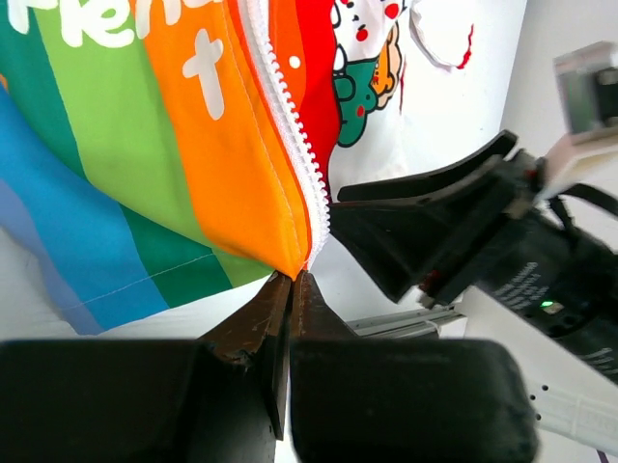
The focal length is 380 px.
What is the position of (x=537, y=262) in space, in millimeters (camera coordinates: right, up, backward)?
(121, -15, -200)

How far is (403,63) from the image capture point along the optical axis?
1.188ft

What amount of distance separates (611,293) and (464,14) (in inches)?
19.15

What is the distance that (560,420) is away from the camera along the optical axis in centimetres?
43.6

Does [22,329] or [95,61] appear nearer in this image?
[95,61]

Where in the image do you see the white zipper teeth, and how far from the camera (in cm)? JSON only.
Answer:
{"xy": [290, 126], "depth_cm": 12.3}

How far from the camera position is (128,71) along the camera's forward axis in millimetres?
140

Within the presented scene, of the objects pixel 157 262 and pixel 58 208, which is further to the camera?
pixel 157 262

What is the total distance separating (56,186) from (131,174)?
3.6cm

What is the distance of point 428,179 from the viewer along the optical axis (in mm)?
252

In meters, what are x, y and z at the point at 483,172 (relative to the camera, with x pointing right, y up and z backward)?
(0.089, 0.032, -0.192)

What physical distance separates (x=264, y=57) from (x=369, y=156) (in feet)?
0.86

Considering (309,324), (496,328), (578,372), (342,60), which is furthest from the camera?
(496,328)

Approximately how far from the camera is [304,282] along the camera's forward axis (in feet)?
0.41

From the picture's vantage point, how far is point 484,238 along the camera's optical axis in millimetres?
198

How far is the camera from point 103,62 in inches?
5.42

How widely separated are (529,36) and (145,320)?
0.96m

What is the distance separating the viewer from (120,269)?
0.19 meters
